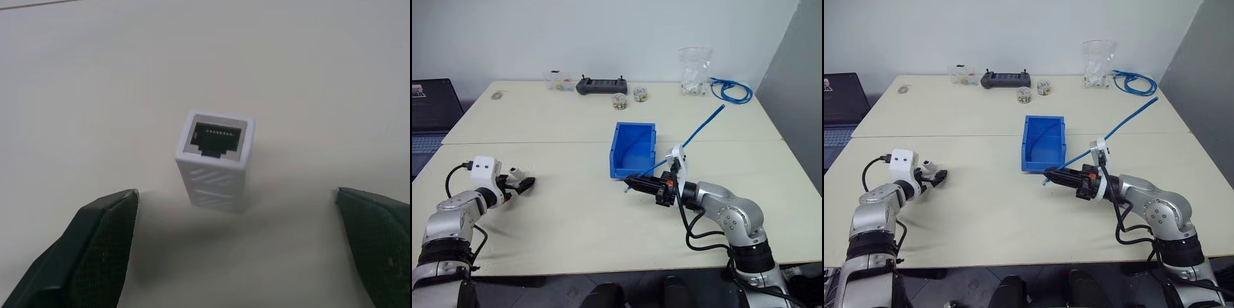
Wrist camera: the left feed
The camera is separated from the white coupler @ column 215, row 160 by 8 centimetres.
The real-world width of the white coupler @ column 215, row 160 is close to 2 centimetres.
